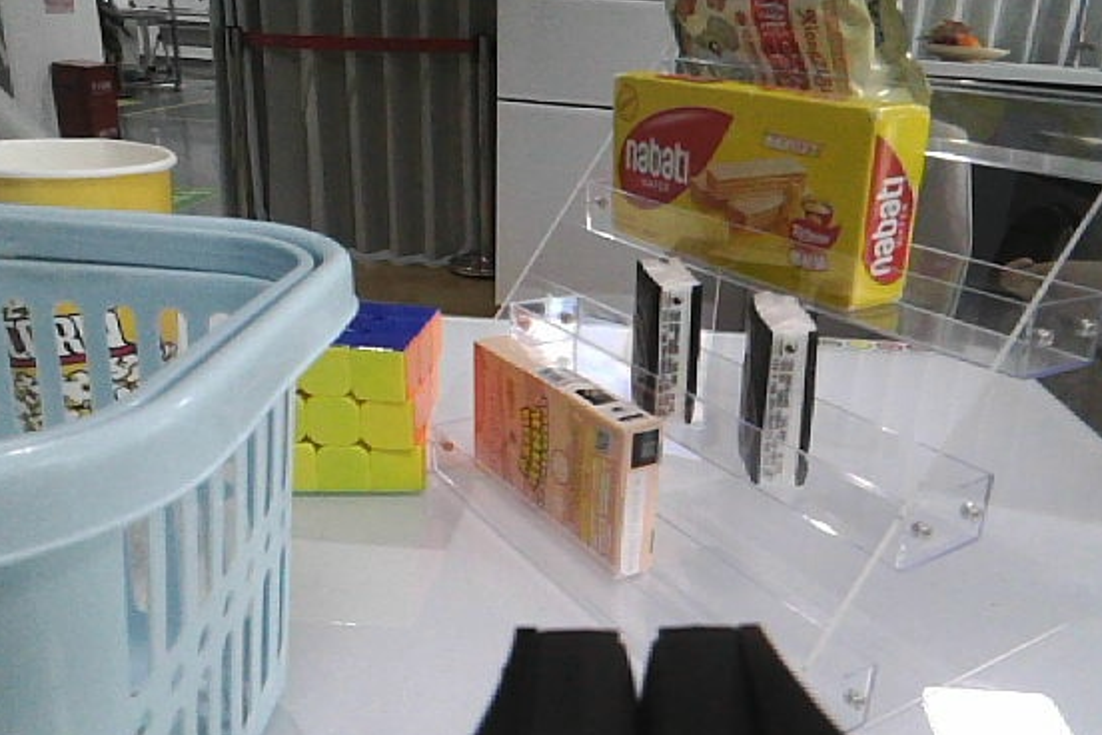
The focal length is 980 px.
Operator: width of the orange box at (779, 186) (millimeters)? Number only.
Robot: 91
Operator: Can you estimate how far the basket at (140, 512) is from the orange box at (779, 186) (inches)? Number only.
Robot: 14.0
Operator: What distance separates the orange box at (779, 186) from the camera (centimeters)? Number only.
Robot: 47.9
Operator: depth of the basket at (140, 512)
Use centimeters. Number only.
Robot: 19.9
